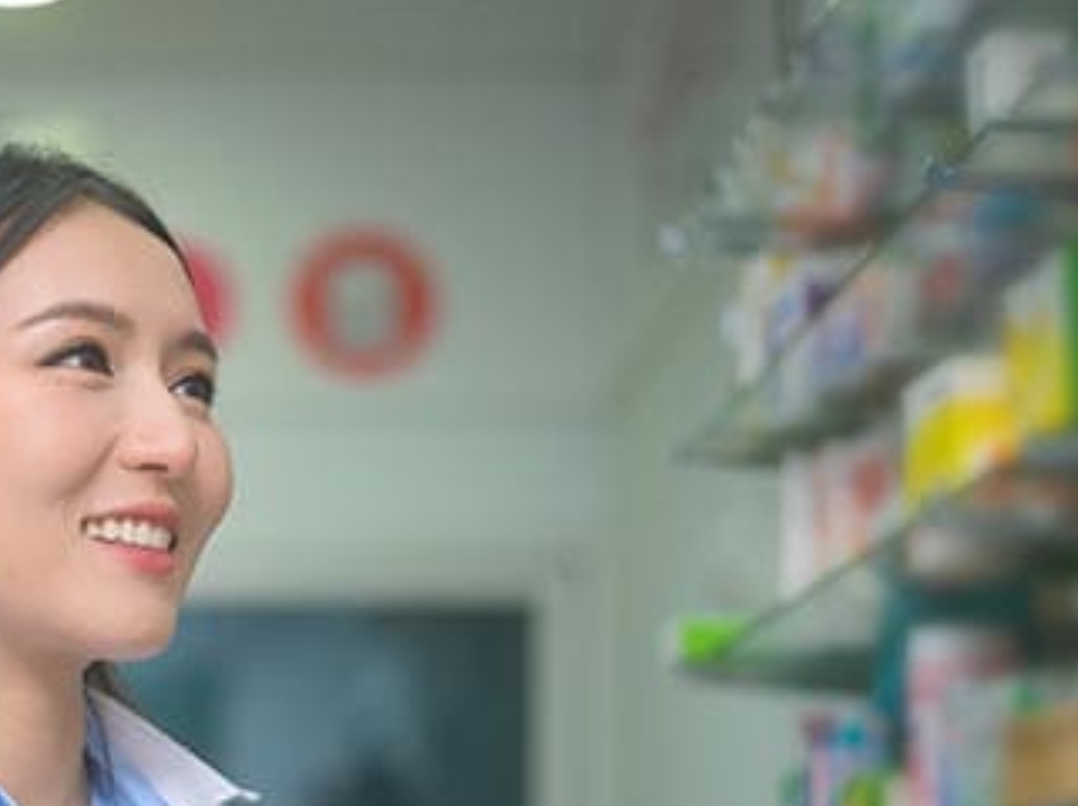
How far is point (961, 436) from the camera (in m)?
1.879
